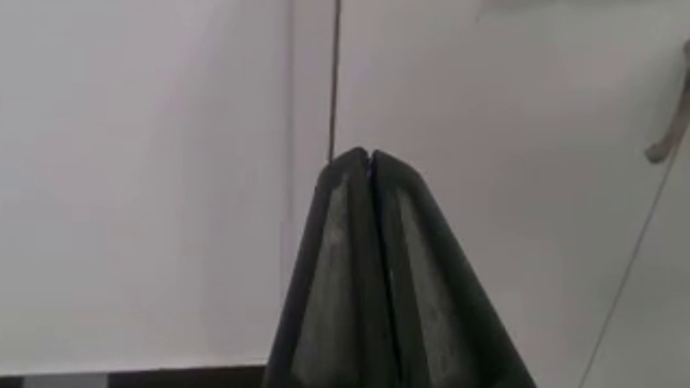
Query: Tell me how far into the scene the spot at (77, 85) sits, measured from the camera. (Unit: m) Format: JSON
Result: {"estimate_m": 0.439}
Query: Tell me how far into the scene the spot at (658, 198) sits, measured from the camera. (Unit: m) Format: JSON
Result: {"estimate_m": 0.332}
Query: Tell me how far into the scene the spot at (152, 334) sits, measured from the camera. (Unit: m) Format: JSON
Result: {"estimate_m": 0.610}
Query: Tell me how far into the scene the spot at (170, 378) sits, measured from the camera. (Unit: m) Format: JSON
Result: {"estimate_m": 0.652}
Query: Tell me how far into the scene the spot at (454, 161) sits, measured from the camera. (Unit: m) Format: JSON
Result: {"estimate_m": 0.303}
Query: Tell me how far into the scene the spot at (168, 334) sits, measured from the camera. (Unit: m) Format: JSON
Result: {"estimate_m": 0.612}
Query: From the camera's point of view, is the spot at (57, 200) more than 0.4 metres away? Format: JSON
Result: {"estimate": true}
